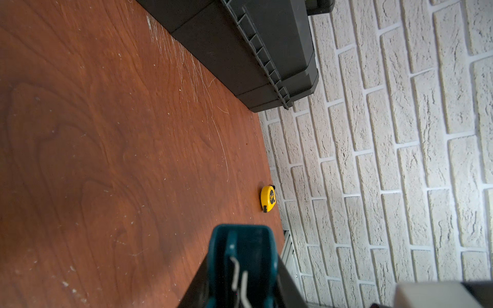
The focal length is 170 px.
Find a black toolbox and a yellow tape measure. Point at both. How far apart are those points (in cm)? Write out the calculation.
Black toolbox: pixel (249, 39), depth ≈ 25.4 cm
Yellow tape measure: pixel (267, 195), depth ≈ 43.3 cm
Difference in the image plane ≈ 25.7 cm
Depth difference = 43.3 − 25.4 = 17.9 cm
Straight-line distance = √(difference in the image plane² + depth difference²) = √(25.7² + 17.9²) = 31.3 cm
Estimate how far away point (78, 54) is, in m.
0.157
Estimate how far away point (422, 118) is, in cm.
41.7
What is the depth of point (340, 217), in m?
0.543
